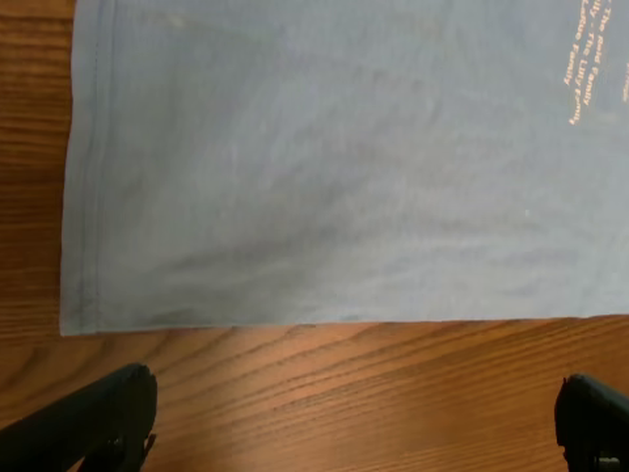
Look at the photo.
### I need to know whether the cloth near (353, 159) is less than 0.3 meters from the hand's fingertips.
yep

